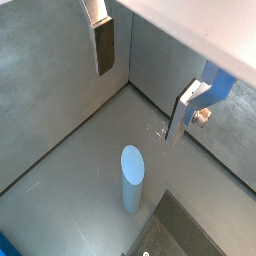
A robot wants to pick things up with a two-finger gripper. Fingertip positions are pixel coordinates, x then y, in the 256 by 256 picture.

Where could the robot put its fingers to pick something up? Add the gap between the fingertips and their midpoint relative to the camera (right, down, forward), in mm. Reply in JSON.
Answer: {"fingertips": [[114, 177], [149, 177]], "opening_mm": 50, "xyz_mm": [10, 52, 224]}

